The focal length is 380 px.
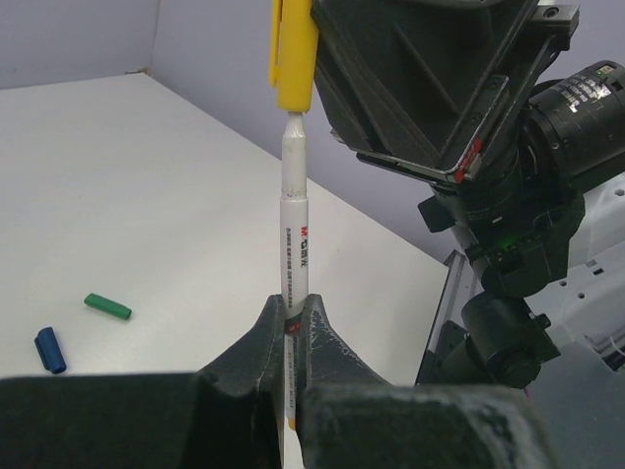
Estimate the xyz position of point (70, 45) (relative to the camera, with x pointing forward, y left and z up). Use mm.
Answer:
(666, 419, 326)

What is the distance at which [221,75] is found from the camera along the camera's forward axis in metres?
0.767

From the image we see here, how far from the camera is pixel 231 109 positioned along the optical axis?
789 mm

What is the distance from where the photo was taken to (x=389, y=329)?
500 millimetres

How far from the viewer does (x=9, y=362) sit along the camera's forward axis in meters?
0.307

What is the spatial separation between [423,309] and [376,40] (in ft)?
1.593

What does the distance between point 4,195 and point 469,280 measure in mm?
667

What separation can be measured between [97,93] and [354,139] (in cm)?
66.1

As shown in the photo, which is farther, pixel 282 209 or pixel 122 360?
pixel 122 360

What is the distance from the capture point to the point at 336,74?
13.7 centimetres

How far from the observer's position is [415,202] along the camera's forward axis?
700 mm

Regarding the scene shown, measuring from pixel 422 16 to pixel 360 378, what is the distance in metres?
0.130

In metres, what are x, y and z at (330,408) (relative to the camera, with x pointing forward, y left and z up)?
(0.034, -0.002, -0.015)

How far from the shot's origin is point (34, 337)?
0.327 m

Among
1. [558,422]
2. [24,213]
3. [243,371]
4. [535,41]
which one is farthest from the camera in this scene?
[558,422]

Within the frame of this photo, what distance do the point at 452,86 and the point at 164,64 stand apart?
0.814m

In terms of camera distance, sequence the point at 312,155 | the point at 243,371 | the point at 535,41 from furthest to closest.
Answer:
the point at 312,155 > the point at 535,41 > the point at 243,371

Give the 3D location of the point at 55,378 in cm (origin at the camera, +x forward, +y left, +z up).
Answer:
(3.6, 2.4, -1.4)

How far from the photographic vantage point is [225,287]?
0.449 m

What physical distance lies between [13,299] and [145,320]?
4.45 inches

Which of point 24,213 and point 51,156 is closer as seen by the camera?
point 24,213

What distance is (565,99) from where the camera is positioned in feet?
0.709

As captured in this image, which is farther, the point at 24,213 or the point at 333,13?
the point at 24,213
